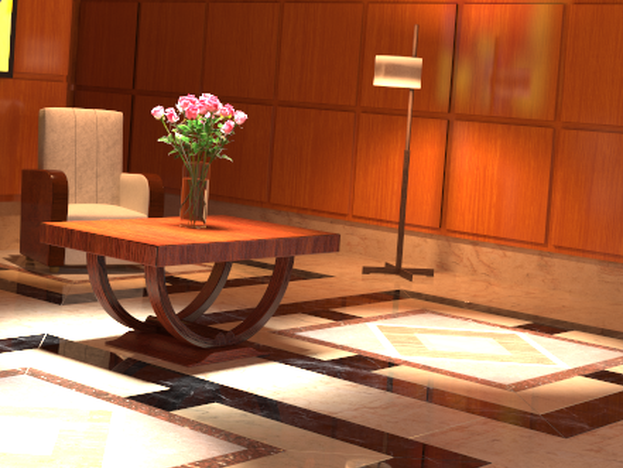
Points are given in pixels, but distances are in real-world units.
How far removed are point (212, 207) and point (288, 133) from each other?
1037 millimetres

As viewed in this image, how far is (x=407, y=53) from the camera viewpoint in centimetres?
890

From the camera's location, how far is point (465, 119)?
28.4 feet

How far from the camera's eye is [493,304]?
24.6 feet

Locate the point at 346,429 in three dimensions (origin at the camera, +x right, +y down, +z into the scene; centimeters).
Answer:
(12, 68, 447)

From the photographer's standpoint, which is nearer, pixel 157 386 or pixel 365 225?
pixel 157 386

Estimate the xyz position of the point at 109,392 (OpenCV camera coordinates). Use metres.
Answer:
(-0.76, 0.59, 4.69)

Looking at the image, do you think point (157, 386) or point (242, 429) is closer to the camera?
point (242, 429)

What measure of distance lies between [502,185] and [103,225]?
381 cm

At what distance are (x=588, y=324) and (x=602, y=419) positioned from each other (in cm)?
219

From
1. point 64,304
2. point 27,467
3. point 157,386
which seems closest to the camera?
point 27,467

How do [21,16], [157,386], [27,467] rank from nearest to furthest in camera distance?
[27,467] → [157,386] → [21,16]

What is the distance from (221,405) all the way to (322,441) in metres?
0.52

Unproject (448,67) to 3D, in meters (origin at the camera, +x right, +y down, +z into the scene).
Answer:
(0.94, -1.15, 8.69)

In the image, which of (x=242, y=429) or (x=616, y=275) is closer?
(x=242, y=429)

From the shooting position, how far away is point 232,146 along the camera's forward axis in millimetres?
9978

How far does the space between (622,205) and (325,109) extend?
2.44 meters

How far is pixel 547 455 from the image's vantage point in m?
4.37

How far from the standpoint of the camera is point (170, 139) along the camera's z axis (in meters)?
5.50

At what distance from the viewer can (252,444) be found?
4.18 metres

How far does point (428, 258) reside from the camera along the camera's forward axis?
29.3 ft

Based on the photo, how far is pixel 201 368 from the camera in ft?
17.1

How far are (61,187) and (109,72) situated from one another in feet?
12.4
